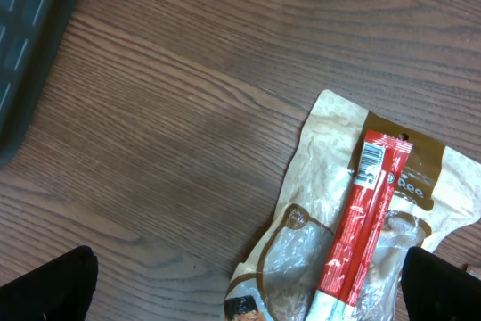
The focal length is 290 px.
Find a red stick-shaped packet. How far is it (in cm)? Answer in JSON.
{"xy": [386, 151], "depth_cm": 21.2}
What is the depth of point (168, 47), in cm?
26.0
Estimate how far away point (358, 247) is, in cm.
20.8
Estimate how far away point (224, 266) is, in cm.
25.4
